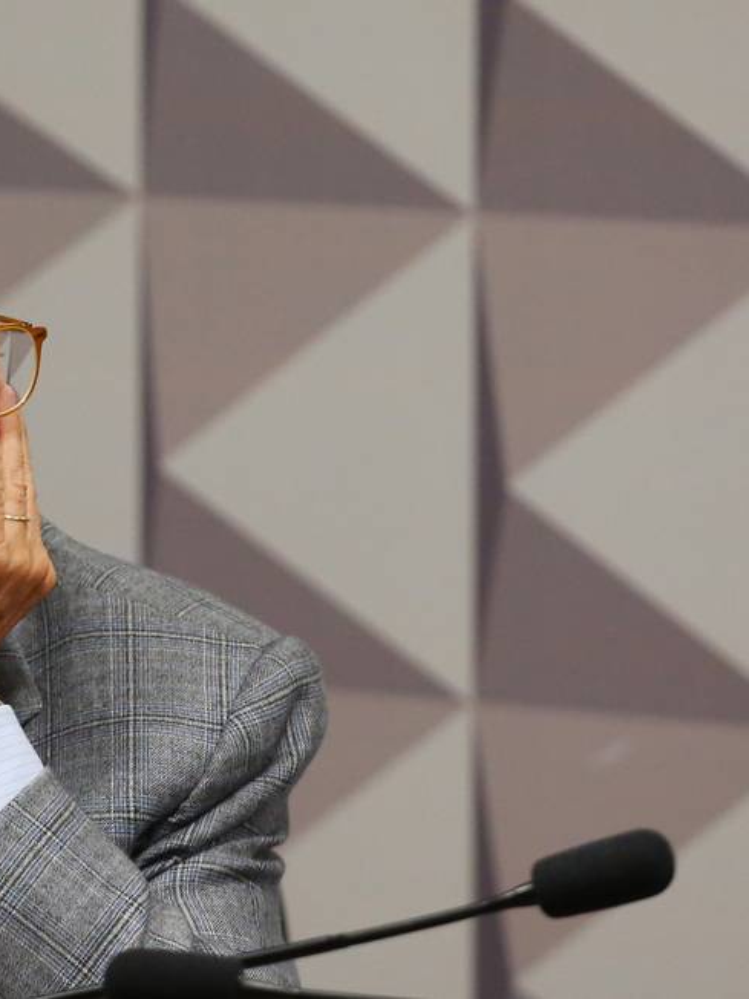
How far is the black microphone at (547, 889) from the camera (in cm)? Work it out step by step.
Edges: (242, 968), (667, 840)
Physical size across the line of sight ≈ 19.4 cm
Apparent size = √((667 - 242)² + (968 - 840)²) = 444 px
Focal length ≈ 11220 px
Distance from the camera = focal length × physical size / apparent size = 11220 × 19.4 / 444 = 490.2 cm
